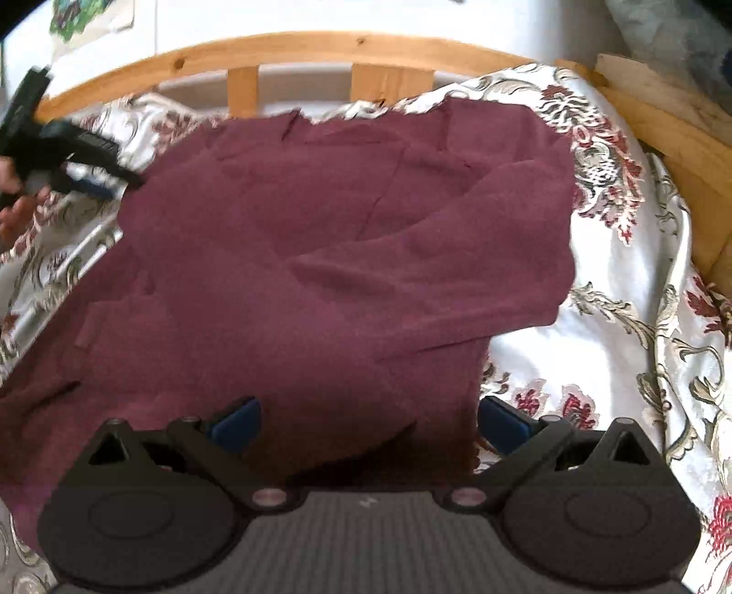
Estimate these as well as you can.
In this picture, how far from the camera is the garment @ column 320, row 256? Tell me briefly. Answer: 24.0 cm.
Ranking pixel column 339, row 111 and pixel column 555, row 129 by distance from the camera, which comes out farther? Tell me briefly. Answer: Pixel column 339, row 111, by depth.
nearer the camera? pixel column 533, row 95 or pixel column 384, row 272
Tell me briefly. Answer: pixel column 384, row 272
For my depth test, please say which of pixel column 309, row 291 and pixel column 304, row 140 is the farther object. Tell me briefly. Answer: That would be pixel column 304, row 140.
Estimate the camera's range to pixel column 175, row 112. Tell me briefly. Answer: 38.8 cm or so.
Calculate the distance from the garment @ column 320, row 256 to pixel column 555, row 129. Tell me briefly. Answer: ~25.4 cm
